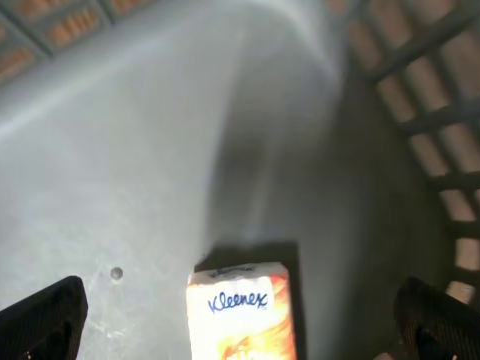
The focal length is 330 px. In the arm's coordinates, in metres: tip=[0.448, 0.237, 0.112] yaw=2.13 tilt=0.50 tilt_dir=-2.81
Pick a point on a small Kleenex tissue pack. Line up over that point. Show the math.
Small Kleenex tissue pack: at (242, 306)
Going straight down, the gripper lands at: (217, 244)
Gap right in the picture ≈ 0.011 m
Gap up in the picture ≈ -0.024 m
Picture right, in the arm's axes = (cos(yaw), sin(yaw)) = (cos(2.13), sin(2.13)) = (-0.531, 0.848)
Picture up, in the arm's axes = (-sin(yaw), cos(yaw)) = (-0.848, -0.531)
Move = gap right × picture right + gap up × picture up = 0.011 × (-0.531, 0.848) + (-0.024) × (-0.848, -0.531) = (0.015, 0.022) m
New position = tip + move = (0.448, 0.237) + (0.015, 0.022) = (0.463, 0.259) m
Distance to move = √(0.015² + 0.022²) = 0.027 m
Lined up before moving (within 0.02 m)? 0.027 ≥ 0.02, so no
